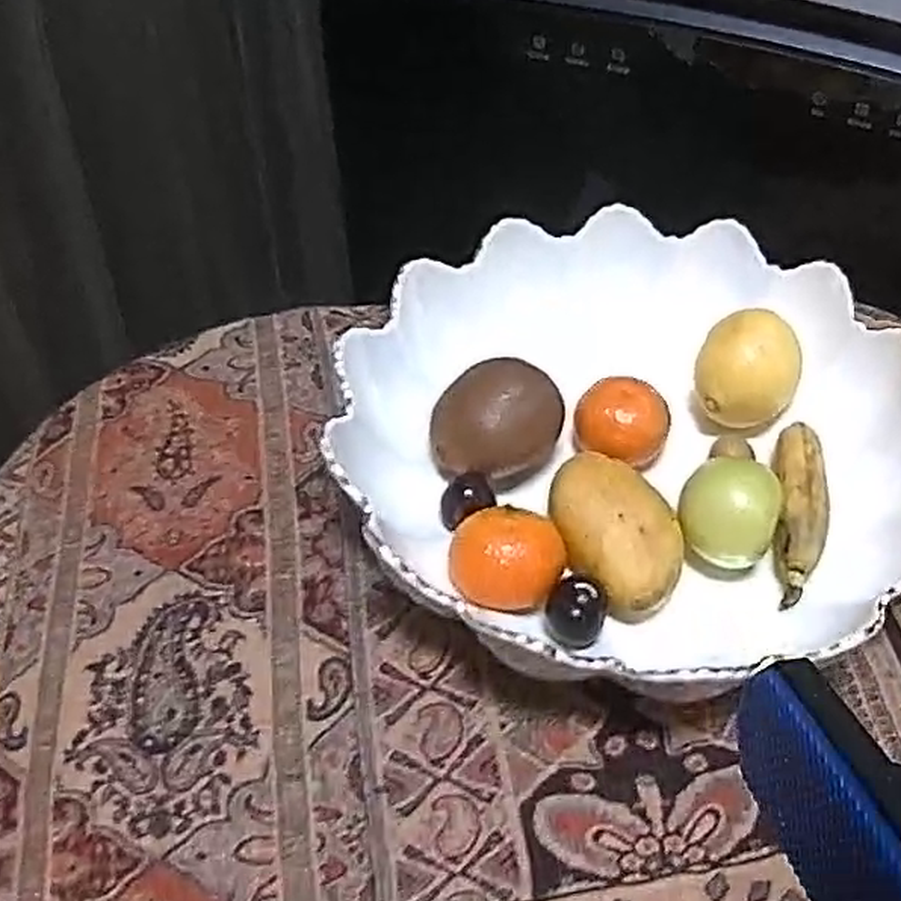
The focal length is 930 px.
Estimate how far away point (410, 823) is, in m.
0.325
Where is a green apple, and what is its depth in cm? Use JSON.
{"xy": [732, 517], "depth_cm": 36.4}
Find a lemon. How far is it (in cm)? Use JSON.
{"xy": [747, 366], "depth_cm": 41.7}
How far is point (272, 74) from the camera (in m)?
0.693
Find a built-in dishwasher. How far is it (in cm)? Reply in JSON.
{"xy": [747, 162], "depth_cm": 55.4}
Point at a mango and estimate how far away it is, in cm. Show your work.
Position in the image: (614, 535)
Endpoints: (572, 569), (659, 494)
Size in the image = √((659 − 572)² + (569 − 494)²) = 115 px
True size ≈ 4.9 cm
Depth = focal length × true size / size in the image = 930 × 4.9 / 115 = 39.6 cm
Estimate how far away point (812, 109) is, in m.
0.504
